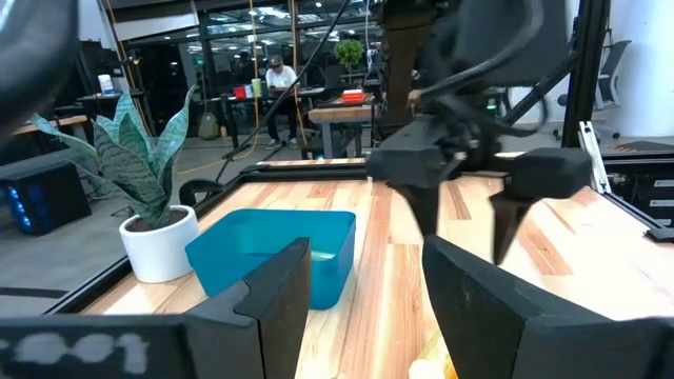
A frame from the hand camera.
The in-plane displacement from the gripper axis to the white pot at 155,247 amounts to 9.8 in to the left and 6.3 in down.
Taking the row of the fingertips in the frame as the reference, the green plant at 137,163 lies above it.
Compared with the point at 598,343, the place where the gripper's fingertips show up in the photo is higher.
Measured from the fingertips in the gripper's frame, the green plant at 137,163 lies 9.6 in to the left, 1.8 in down and 11.1 in forward.
